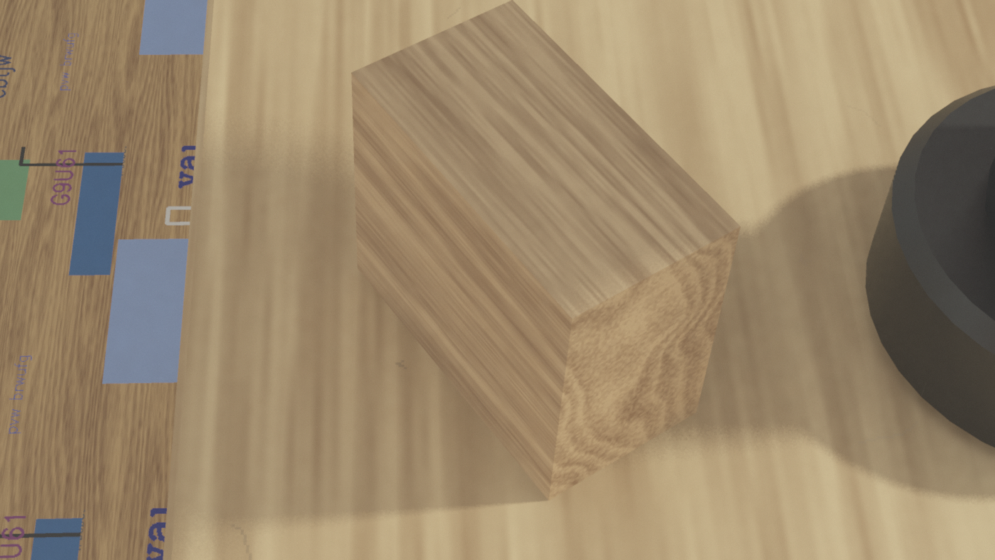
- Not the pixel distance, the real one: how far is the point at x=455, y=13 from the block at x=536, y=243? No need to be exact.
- 6 inches.
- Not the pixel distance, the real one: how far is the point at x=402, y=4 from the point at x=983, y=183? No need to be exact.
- 6 inches.
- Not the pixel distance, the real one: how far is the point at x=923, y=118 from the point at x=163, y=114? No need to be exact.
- 35 inches.
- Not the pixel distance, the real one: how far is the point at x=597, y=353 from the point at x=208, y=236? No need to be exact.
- 5 inches.
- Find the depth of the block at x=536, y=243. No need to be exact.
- 13 inches.
